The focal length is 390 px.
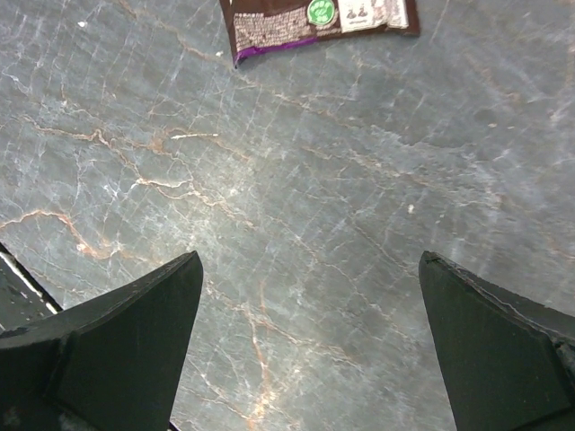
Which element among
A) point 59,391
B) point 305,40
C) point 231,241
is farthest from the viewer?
point 231,241

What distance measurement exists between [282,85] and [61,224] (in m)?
0.189

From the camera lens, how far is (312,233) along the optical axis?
0.261 meters

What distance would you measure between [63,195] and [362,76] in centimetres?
22.9

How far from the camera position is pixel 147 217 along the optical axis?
0.281 m

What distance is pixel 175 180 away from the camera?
0.277m

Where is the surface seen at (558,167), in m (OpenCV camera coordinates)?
(0.172, -0.031, 0.234)

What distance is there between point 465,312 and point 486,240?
163mm

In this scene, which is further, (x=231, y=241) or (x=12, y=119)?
(x=12, y=119)

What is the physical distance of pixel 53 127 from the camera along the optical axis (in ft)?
0.963

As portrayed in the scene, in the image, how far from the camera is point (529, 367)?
7.1 centimetres

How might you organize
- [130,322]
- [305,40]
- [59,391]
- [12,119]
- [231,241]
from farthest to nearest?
[12,119] → [231,241] → [305,40] → [130,322] → [59,391]

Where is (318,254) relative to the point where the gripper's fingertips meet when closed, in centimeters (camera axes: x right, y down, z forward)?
(1.3, 0.9, 11.1)

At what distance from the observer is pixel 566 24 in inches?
9.19

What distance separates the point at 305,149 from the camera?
0.859 feet

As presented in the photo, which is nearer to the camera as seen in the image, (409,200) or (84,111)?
(409,200)

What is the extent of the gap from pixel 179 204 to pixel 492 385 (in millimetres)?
232

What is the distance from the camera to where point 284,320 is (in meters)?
0.264

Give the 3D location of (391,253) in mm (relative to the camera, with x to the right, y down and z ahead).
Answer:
(69, 25, 252)

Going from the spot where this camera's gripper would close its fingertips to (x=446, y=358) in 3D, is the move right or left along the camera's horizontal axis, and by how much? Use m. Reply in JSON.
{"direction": "right", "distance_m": 0.041}

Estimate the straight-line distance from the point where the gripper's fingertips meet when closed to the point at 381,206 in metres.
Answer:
0.119

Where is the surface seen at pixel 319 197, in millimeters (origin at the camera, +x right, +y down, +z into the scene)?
(22, -12, 260)

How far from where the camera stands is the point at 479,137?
0.242m

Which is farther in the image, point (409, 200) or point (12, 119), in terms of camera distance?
point (12, 119)

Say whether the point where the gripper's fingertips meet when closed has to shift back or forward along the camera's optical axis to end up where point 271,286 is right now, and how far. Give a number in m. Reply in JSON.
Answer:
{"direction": "forward", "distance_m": 0.116}

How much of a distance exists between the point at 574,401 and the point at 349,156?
8.27 inches
